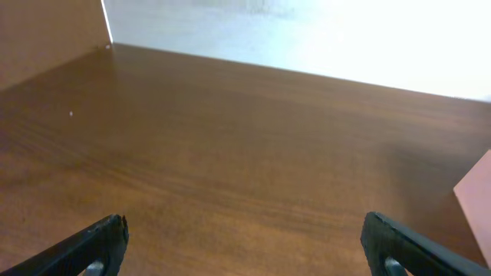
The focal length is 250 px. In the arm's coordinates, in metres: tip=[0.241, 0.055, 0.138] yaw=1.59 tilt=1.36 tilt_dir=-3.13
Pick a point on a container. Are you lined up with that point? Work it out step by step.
Container: pixel (479, 191)
Spot straight below the gripper: below the picture
Offset right in the picture: about 0.275 m
Offset up in the picture: about 0.132 m
Picture right, in the arm's axes = (cos(yaw), sin(yaw)) = (cos(1.59), sin(1.59)) = (-0.019, 1.000)
Picture up, in the arm's axes = (-sin(yaw), cos(yaw)) = (-1.000, -0.019)
Move = offset right * picture right + offset up * picture up = 0.275 * (-0.019, 1.000) + 0.132 * (-1.000, -0.019) = (-0.137, 0.272) m
Target = tip + move = (0.241, 0.055) + (-0.137, 0.272) = (0.104, 0.327) m
Distance to move = sqrt((-0.137)^2 + 0.272^2) = 0.305 m
Lined up (within 0.02 m)? 0.305 >= 0.02, so no
